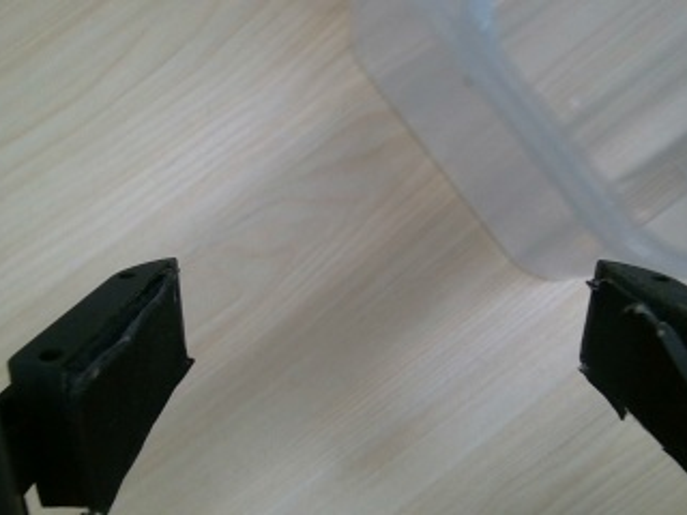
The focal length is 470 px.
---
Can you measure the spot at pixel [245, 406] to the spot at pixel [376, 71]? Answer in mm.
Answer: 175 millimetres
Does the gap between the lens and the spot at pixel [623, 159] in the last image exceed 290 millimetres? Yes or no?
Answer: No
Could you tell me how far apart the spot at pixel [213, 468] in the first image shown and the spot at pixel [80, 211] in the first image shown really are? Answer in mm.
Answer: 143 millimetres
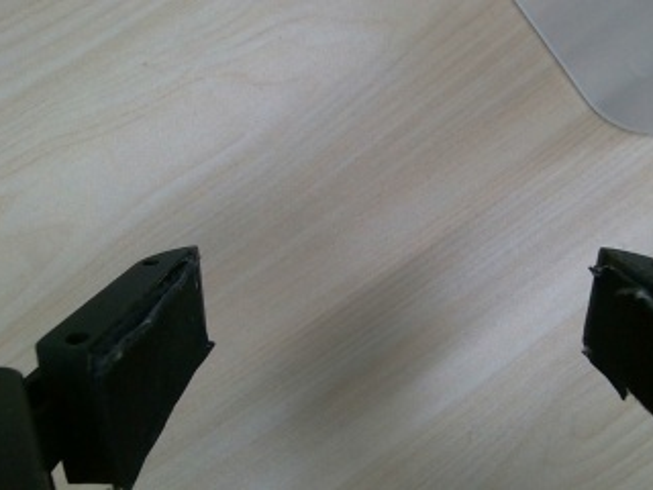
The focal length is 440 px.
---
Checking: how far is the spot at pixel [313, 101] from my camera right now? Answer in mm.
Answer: 167 millimetres
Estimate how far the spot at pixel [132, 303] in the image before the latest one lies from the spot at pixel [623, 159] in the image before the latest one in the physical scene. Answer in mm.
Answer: 236 millimetres
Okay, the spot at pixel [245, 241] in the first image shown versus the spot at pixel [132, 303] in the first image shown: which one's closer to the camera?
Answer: The spot at pixel [132, 303] in the first image shown
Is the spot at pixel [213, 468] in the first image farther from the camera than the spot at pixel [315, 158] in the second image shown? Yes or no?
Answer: Yes
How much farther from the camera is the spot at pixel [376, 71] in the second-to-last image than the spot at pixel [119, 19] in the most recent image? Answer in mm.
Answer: 59 millimetres
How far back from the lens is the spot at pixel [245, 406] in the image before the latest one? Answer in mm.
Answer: 220 millimetres
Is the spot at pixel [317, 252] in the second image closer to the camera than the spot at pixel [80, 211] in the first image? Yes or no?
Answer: Yes
